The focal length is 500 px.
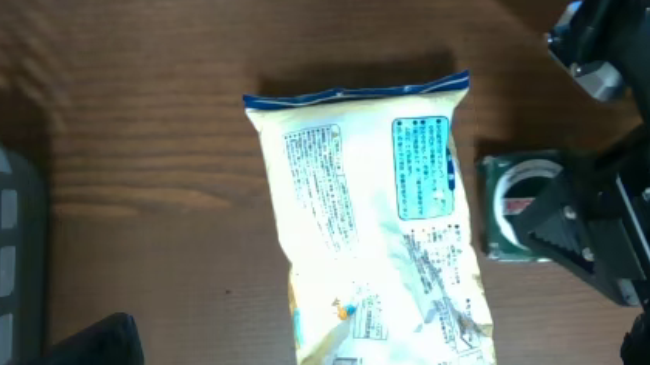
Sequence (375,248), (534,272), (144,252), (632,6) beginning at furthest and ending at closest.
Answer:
(144,252), (534,272), (375,248), (632,6)

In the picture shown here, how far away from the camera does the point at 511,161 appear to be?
0.955 feet

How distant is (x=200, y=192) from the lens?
0.334 m

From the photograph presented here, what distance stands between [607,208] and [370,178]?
13.2 cm

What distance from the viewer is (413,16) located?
0.327 meters

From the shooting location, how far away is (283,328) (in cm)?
32.2

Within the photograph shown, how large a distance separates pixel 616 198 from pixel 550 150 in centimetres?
12.2

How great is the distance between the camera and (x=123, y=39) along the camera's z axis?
34.8 cm

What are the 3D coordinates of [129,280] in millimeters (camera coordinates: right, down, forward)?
(-123, 62, 335)

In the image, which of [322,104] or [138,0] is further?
[138,0]

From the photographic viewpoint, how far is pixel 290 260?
0.324m

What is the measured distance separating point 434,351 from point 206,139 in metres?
0.192

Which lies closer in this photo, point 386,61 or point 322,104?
point 322,104

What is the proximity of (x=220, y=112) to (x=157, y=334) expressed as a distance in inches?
5.77

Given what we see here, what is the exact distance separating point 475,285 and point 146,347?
0.682ft

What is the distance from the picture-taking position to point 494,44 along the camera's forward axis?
0.320 m

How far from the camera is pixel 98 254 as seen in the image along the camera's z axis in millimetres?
338

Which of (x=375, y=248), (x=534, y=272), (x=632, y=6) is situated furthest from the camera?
(x=534, y=272)

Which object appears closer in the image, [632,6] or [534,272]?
[632,6]

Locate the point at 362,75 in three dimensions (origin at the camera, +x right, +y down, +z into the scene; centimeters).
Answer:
(2.5, -7.1, 32.8)

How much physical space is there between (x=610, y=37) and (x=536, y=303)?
0.584 ft

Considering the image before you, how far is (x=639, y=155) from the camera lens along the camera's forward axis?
0.587 feet

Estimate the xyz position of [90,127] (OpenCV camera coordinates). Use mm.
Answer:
(-153, -36, 345)
